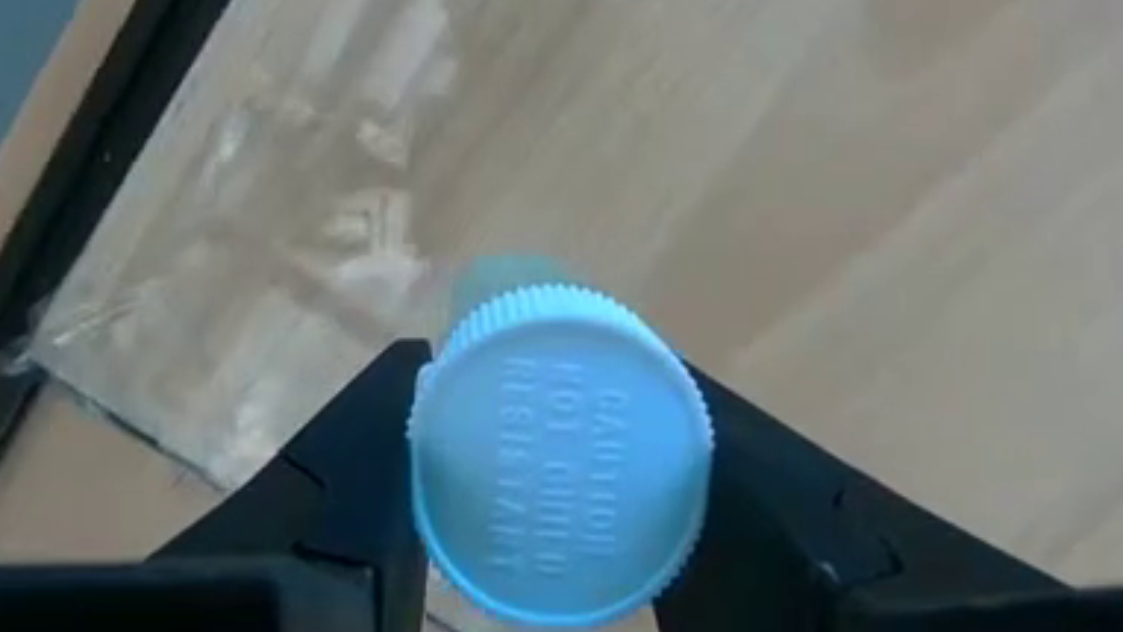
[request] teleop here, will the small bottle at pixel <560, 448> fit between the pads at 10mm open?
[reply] No
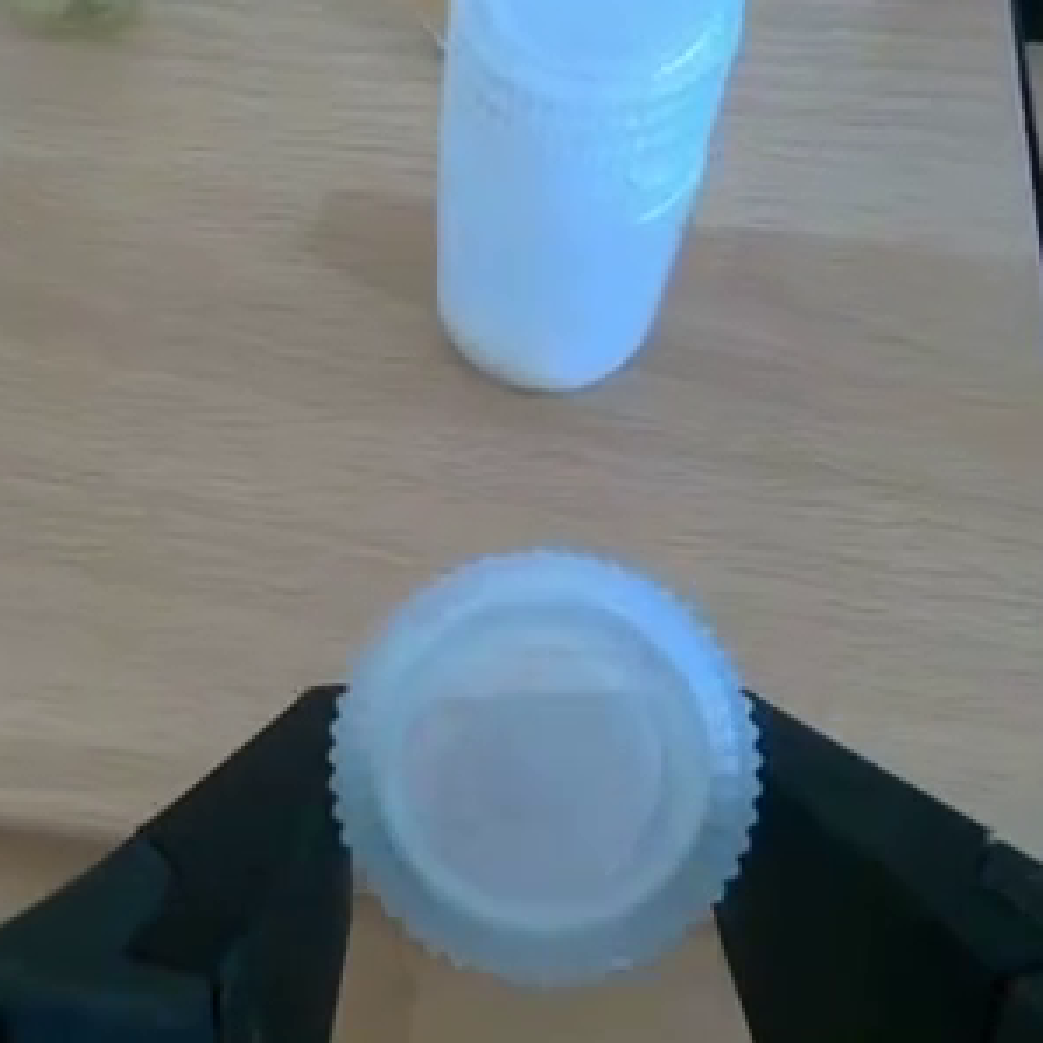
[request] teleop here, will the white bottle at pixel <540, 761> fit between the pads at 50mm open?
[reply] Yes
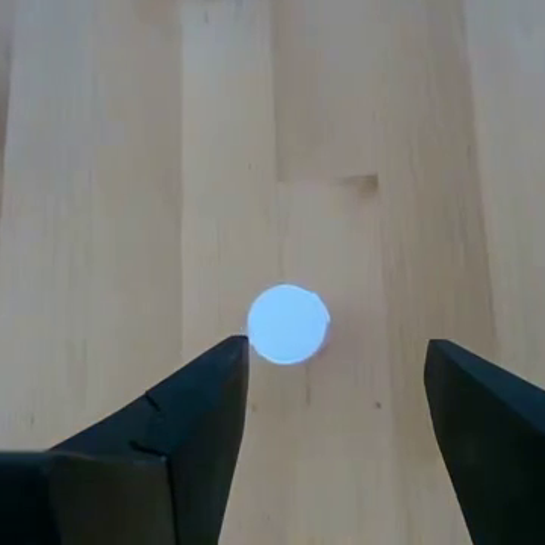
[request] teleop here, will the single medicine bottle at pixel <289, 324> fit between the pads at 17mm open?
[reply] No
